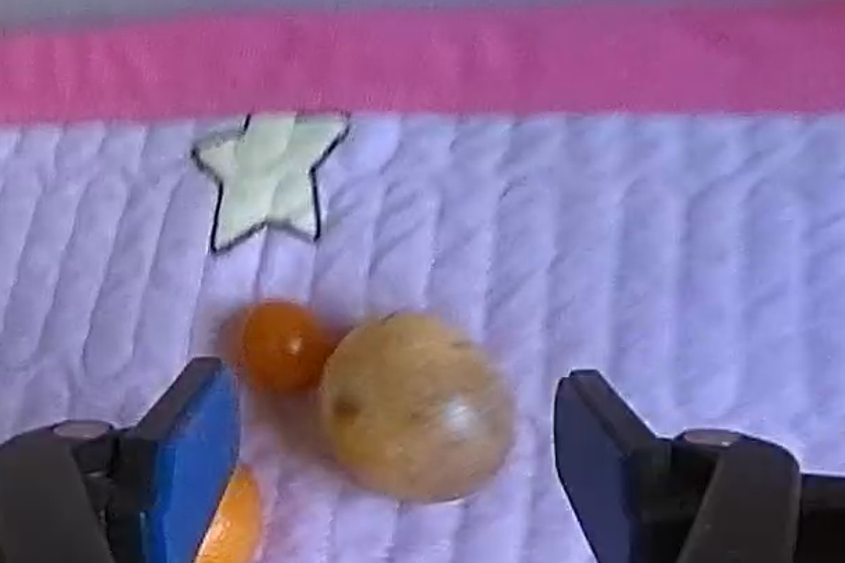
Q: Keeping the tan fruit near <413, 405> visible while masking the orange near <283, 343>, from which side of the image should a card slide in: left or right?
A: left
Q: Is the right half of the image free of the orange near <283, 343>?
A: yes
